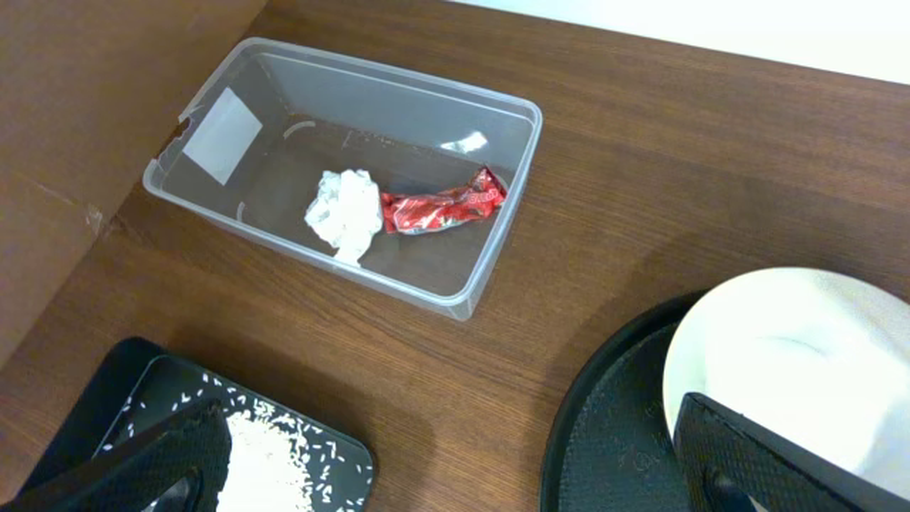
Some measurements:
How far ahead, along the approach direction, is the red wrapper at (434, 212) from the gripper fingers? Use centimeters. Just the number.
33.4
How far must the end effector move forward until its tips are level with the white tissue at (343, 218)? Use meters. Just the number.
0.344
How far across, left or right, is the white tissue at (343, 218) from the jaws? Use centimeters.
left by 10.9
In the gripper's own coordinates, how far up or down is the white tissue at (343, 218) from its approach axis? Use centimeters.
down by 8.9
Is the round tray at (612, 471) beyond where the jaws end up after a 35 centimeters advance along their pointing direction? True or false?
false
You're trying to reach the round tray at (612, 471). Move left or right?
right
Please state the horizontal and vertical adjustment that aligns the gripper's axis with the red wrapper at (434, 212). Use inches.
left by 0.8, down by 3.1
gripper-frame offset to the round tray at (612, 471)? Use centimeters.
right by 11.9, down by 23.0, forward by 17.4
